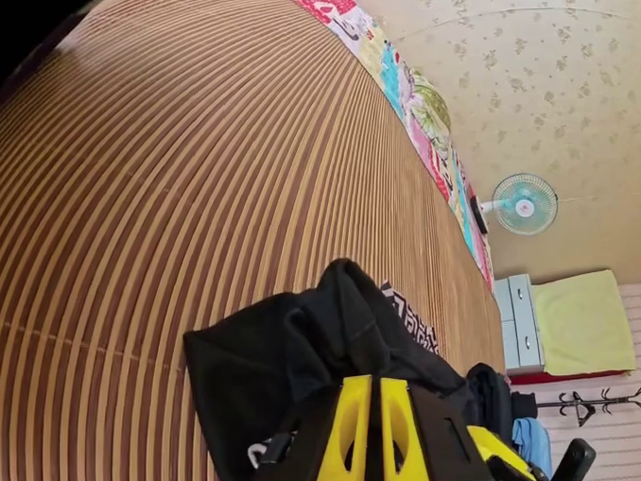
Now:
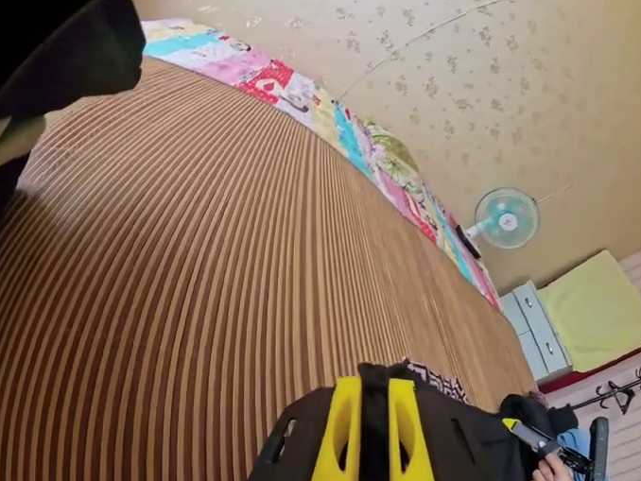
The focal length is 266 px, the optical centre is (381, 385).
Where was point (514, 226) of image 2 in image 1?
[529, 214]
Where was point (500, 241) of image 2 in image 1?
[510, 223]
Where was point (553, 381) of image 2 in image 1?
[523, 374]
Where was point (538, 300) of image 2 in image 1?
[529, 295]
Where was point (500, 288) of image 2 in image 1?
[497, 270]
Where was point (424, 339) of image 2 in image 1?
[411, 276]
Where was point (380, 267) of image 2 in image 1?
[385, 195]
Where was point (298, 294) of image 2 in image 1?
[293, 181]
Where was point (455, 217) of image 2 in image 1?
[473, 187]
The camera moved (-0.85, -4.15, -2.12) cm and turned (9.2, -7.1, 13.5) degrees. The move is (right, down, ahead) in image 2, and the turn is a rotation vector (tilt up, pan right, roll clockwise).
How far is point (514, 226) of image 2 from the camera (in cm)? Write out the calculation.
Same point in image 1: (529, 214)
Lens distortion: too large to triangulate
Depth ≈ 126.0 cm
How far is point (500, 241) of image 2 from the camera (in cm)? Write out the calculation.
Same point in image 1: (510, 223)
Lens distortion: too large to triangulate
Depth ≈ 136.9 cm
